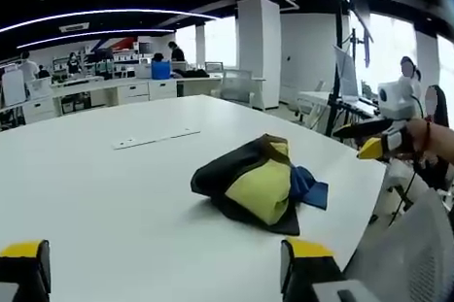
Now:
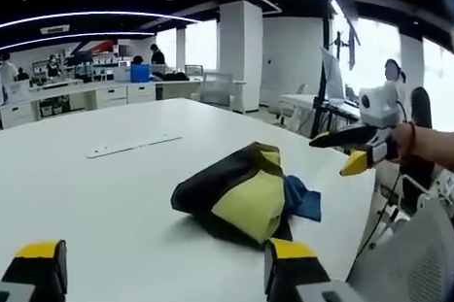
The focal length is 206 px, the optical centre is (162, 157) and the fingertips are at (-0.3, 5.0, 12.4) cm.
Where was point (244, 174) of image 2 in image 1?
[255, 162]
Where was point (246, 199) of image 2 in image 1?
[256, 184]
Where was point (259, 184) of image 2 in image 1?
[268, 172]
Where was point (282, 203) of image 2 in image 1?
[288, 188]
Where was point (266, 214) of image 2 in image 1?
[273, 198]
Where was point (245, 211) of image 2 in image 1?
[255, 195]
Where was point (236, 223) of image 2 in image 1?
[247, 206]
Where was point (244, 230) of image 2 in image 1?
[254, 212]
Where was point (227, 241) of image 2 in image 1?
[239, 222]
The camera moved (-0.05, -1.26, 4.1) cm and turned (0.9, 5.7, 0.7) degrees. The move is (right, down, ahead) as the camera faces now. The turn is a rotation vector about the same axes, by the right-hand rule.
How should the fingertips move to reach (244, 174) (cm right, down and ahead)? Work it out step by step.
In image 1: (255, 162)
Lens distortion: too large to triangulate
Depth by eye ≈ 28.7 cm
Right of the camera ≈ 12.2 cm
Down from the camera ≈ 2.6 cm
Offset = (right, down, depth) − fingertips = (12.2, 2.6, 28.7) − (-0.3, 5.0, 12.4) = (12.5, -2.4, 16.3) cm
Between the fingers? no
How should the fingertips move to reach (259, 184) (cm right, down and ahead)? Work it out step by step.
In image 1: (268, 172)
Lens distortion: too large to triangulate
Depth by eye ≈ 26.5 cm
Right of the camera ≈ 13.5 cm
Down from the camera ≈ 3.9 cm
Offset = (right, down, depth) − fingertips = (13.5, 3.9, 26.5) − (-0.3, 5.0, 12.4) = (13.8, -1.1, 14.1) cm
Between the fingers? no
